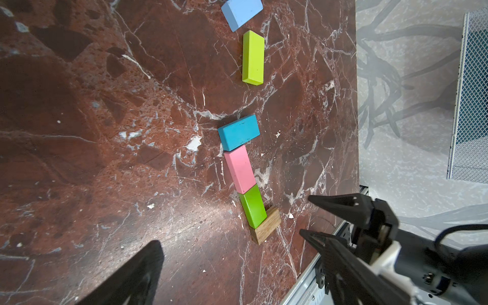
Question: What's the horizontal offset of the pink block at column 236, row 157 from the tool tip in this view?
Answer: Left by 0.9 centimetres

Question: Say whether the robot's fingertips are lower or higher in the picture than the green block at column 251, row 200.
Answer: Lower

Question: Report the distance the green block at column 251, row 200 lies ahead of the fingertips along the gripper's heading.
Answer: 13.3 centimetres

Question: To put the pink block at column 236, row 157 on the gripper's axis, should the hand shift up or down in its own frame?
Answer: Down

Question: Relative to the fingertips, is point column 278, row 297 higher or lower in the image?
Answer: Lower

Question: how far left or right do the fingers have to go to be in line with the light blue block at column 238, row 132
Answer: Left by 0.7 centimetres

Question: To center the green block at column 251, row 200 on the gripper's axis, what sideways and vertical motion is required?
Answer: Right by 1.3 centimetres, then down by 8.7 centimetres

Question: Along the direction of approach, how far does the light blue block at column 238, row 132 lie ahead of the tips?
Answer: 15.4 centimetres

